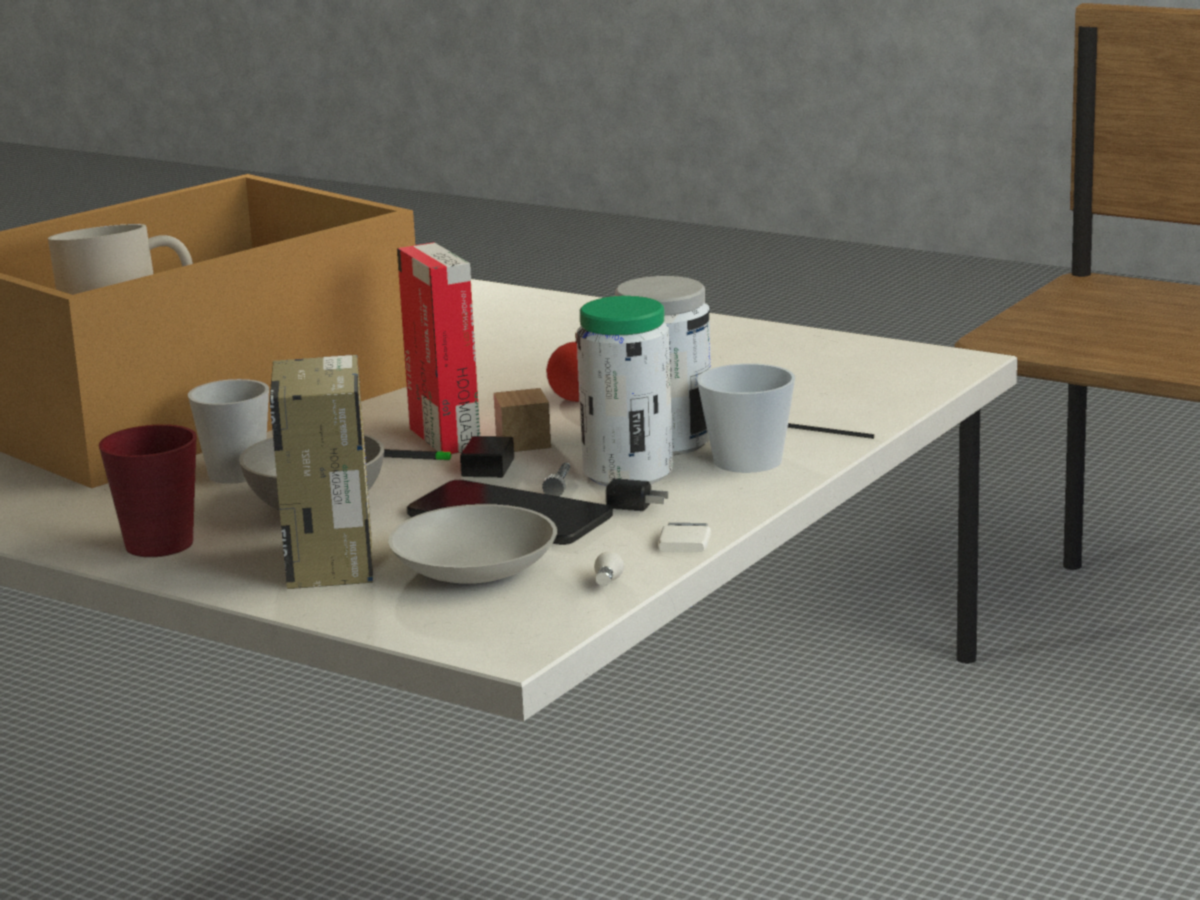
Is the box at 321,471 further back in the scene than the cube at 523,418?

nope

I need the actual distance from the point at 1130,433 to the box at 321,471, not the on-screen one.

2.61 metres

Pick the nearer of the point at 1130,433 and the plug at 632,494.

the plug at 632,494

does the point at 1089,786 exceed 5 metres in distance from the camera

nope

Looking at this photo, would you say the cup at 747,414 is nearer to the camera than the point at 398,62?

yep

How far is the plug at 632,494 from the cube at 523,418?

0.19 metres

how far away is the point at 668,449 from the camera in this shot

1.98 metres

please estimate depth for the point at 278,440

1.76 metres

